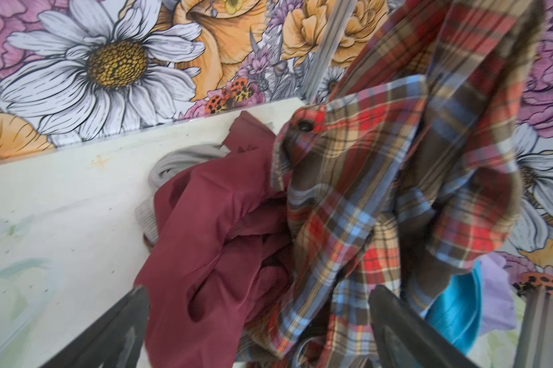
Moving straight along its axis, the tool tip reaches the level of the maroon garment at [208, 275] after 3.9 inches.
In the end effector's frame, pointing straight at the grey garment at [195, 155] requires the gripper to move down.
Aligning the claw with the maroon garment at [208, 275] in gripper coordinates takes 1.9 inches left and 4.0 inches down.
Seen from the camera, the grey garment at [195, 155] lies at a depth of 17.5 inches.
